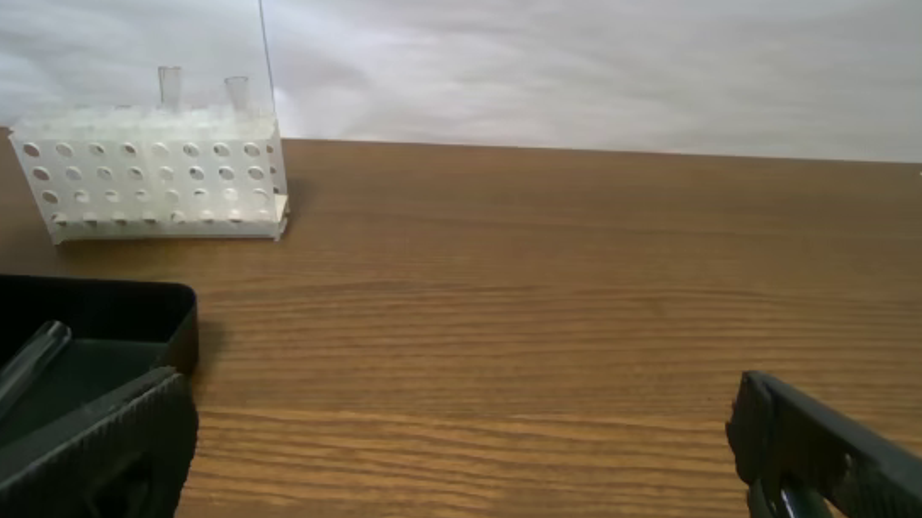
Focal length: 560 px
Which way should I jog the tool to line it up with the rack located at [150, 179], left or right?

left

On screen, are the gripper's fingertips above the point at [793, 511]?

yes

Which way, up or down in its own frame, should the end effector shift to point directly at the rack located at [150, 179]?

down

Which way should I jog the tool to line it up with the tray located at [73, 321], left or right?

left

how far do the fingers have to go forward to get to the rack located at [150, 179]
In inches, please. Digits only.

12.2

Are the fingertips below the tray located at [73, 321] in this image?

yes

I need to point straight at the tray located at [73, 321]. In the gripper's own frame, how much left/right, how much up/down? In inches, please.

left 9.5 / down 5.3

